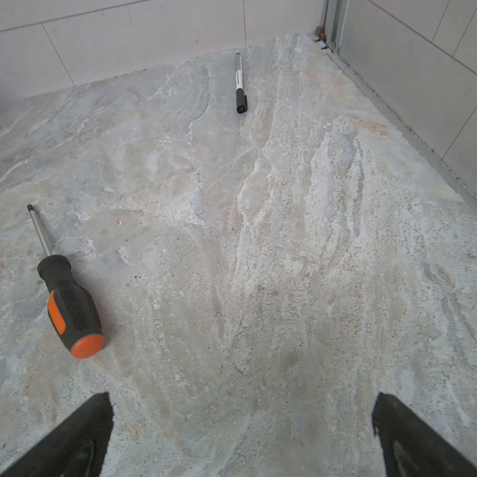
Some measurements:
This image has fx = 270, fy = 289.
How much more must the gripper move forward for its fingers to be level with the black marker located at (239,84)?
A: 26 inches
B: 87 inches
C: 14 inches
D: 48 inches
Answer: C
Is the screwdriver located at (67,297) positioned less than 3 inches from the arm's fingertips?
A: No
B: Yes
Answer: A
Gripper-frame vertical error to the black marker located at (239,84)?
A: 4 inches up
B: 4 inches down
Answer: A
